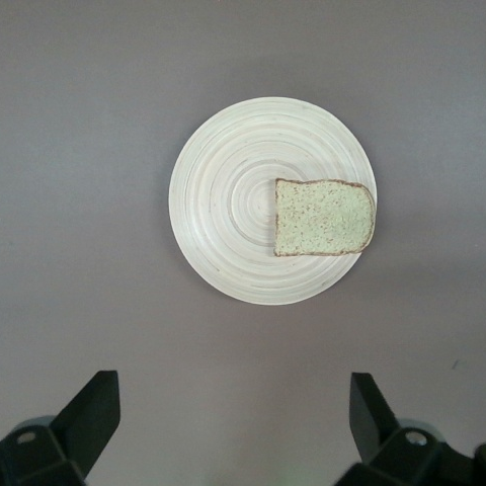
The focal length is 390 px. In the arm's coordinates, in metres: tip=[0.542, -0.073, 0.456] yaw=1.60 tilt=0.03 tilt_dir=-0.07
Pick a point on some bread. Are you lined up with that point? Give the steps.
Bread: at (324, 217)
Where the gripper would land: (253, 253)
Offset right in the image ~ 0.104 m
Offset up in the image ~ 0.056 m
Image right, in the arm's axes = (cos(yaw), sin(yaw)) = (cos(1.60), sin(1.60)) = (-0.029, 1.000)
Image up, in the arm's axes = (-sin(yaw), cos(yaw)) = (-1.000, -0.029)
Move = offset right * image right + offset up * image up = 0.104 * (-0.029, 1.000) + 0.056 * (-1.000, -0.029) = (-0.059, 0.102) m
Goal = tip + move = (0.542, -0.073) + (-0.059, 0.102) = (0.483, 0.029) m
Distance to move = sqrt((-0.059)**2 + 0.102**2) = 0.118 m
Lined up (within 0.02 m)? 0.118 >= 0.02, so no
